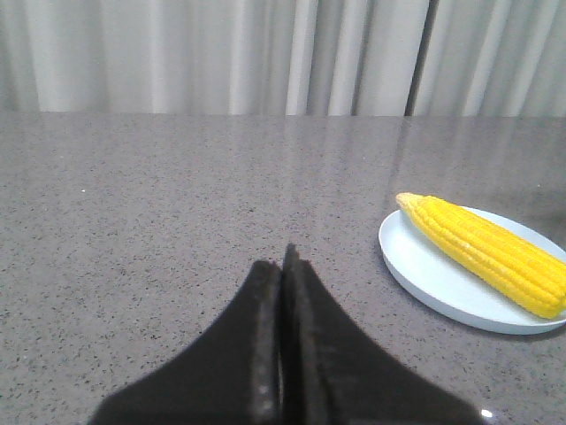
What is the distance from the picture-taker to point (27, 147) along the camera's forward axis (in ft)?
1.921

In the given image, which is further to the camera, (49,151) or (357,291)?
(49,151)

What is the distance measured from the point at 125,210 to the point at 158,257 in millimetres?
95

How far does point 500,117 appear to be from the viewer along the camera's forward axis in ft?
2.899

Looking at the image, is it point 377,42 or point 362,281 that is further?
point 377,42

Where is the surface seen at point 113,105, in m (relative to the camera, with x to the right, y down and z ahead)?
(-0.288, -0.147, 0.740)

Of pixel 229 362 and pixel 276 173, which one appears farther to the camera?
pixel 276 173

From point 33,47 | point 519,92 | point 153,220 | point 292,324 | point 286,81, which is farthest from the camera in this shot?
point 519,92

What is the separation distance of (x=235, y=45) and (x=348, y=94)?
229mm

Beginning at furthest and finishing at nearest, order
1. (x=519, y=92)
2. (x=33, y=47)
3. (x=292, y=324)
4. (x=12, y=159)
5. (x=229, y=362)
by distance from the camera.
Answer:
1. (x=519, y=92)
2. (x=33, y=47)
3. (x=12, y=159)
4. (x=292, y=324)
5. (x=229, y=362)

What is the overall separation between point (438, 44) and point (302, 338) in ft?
2.791

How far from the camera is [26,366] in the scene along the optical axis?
11.18 inches

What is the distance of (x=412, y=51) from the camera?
0.826 m

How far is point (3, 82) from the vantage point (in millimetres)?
689

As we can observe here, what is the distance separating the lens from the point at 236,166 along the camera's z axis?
1.907ft

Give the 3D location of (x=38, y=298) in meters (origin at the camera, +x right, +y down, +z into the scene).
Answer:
(-0.190, 0.082, 0.338)

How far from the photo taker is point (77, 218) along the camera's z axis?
17.40 inches

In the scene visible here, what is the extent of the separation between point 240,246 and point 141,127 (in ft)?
1.174

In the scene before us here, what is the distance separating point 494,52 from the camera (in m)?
0.832

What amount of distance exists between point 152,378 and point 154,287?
0.312m

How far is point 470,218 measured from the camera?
42.0 centimetres

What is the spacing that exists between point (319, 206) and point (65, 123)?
1.428ft

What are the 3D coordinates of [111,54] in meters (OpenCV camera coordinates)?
(-0.275, -0.222, 0.700)
